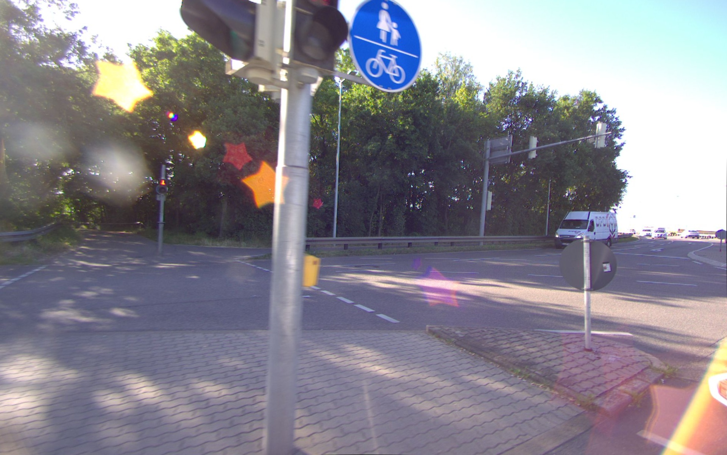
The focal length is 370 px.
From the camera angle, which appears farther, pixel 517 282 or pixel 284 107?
pixel 517 282

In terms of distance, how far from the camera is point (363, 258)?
14.3m

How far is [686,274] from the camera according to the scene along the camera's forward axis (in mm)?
11972

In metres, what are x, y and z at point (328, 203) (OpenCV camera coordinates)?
(-2.13, -1.45, 20.91)

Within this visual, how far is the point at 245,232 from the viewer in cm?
1949

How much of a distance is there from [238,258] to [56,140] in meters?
7.89

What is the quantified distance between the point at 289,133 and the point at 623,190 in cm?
5213

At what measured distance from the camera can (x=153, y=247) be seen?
15595mm

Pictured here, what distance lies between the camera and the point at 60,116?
16.9m

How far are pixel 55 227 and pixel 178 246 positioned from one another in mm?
7425

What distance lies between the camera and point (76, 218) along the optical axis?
40.5m

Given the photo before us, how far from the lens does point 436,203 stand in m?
30.5

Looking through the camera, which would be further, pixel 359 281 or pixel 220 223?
pixel 220 223

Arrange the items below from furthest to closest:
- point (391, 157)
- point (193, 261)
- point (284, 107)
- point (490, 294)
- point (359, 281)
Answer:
point (391, 157) > point (193, 261) > point (359, 281) > point (490, 294) > point (284, 107)

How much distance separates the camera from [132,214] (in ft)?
106

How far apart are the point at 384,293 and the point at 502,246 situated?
17682 mm

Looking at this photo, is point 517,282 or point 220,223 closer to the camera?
point 517,282

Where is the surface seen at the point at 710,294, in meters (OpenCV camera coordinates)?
(7.97, 1.43, 8.63)

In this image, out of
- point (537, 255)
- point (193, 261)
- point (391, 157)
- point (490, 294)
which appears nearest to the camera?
point (490, 294)

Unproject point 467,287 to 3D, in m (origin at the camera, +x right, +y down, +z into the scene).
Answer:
(2.31, 1.25, 8.56)

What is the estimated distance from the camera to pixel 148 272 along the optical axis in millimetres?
9435

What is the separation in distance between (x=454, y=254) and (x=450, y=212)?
43.6 feet

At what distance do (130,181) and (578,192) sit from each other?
43195mm
